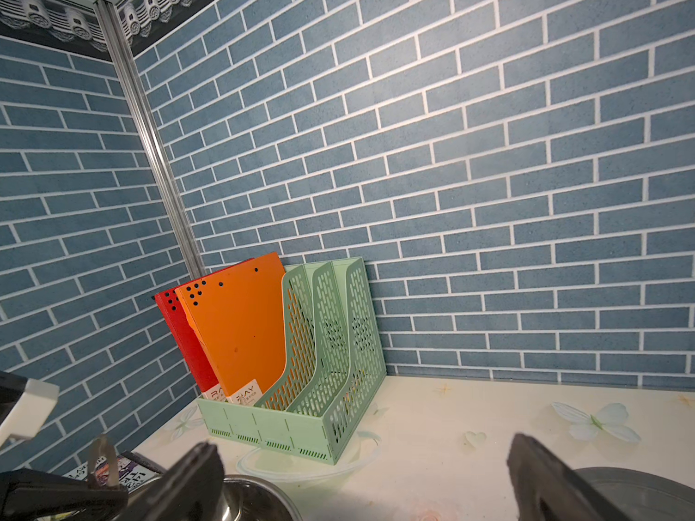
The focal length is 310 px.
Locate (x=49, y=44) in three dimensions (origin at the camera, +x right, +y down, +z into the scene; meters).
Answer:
(-0.644, -0.435, 0.714)

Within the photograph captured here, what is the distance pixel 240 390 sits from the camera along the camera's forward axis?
64.3 centimetres

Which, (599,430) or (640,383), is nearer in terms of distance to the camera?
(599,430)

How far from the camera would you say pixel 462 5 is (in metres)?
0.500

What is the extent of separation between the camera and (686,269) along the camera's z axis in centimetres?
45.2

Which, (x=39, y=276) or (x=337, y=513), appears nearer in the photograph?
(x=337, y=513)

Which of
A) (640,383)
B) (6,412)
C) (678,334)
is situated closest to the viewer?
(6,412)

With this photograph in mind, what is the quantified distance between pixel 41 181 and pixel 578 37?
101.0 centimetres

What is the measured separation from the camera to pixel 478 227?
579 millimetres

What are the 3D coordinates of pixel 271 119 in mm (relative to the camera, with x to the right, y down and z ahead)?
(-166, -290, 711)

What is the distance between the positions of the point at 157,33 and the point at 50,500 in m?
0.898

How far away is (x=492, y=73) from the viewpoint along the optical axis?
50.5 cm

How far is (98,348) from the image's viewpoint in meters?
0.730

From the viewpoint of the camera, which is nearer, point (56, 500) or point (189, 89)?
point (56, 500)

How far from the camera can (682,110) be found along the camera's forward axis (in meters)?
0.418

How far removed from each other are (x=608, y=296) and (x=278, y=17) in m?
0.774

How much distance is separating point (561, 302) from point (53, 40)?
116.3 centimetres

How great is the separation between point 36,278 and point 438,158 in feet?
2.740

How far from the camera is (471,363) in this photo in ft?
2.158

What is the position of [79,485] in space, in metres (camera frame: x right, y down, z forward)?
(-0.216, 0.169, 0.251)

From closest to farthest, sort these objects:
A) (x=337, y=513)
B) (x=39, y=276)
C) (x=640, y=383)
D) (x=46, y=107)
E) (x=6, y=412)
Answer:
(x=6, y=412), (x=337, y=513), (x=640, y=383), (x=39, y=276), (x=46, y=107)

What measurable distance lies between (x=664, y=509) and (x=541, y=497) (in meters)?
0.467

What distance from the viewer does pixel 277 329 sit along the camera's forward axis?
2.366ft
